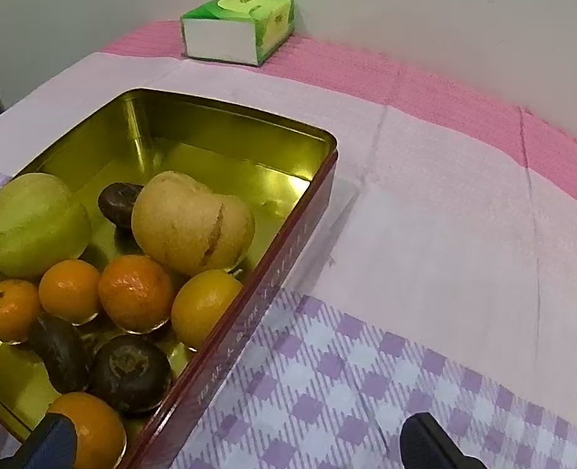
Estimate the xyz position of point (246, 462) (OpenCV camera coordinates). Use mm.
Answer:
(-17, 103, 153)

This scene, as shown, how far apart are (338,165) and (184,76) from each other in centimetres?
21.8

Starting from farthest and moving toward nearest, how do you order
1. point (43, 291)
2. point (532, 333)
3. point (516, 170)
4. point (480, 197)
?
point (516, 170) > point (480, 197) > point (532, 333) > point (43, 291)

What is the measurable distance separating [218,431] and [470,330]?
0.15 meters

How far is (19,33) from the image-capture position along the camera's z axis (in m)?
0.65

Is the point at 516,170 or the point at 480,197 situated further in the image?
the point at 516,170

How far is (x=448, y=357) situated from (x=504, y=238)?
122mm

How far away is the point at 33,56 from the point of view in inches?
27.42

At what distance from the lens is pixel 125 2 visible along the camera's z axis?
538 millimetres

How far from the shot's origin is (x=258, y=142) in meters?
0.27

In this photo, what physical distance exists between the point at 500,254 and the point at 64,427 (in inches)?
10.95

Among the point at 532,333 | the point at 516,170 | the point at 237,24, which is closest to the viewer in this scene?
the point at 532,333

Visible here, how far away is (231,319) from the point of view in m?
0.15

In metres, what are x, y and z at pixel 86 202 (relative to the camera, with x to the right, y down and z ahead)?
(-0.145, -0.028, 0.256)

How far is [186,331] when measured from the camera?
172mm

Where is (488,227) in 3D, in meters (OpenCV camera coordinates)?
(0.154, -0.011, 0.271)

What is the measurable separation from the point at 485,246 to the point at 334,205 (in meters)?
0.12

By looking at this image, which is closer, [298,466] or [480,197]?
[298,466]

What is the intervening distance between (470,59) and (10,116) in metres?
0.56

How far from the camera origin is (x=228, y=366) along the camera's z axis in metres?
0.18

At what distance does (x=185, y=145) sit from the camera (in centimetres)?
30.2

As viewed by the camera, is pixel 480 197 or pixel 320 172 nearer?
pixel 320 172

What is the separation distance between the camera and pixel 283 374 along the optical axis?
0.607 feet
